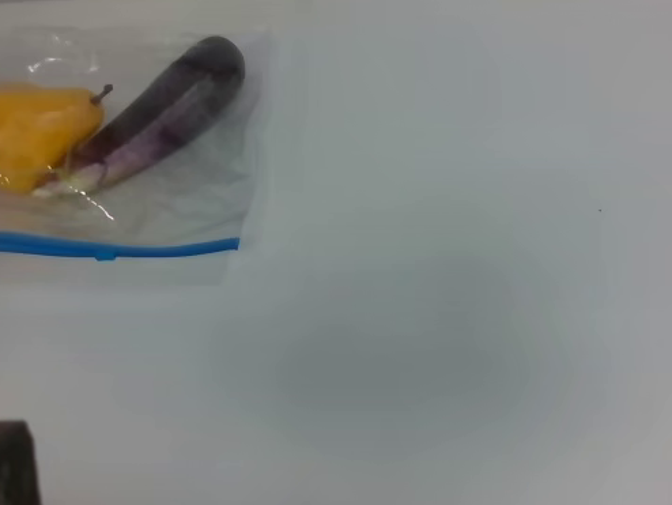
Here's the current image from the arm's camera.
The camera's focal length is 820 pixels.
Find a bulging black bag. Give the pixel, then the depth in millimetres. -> not in this picture
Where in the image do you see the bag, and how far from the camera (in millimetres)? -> (199, 188), 543 millimeters
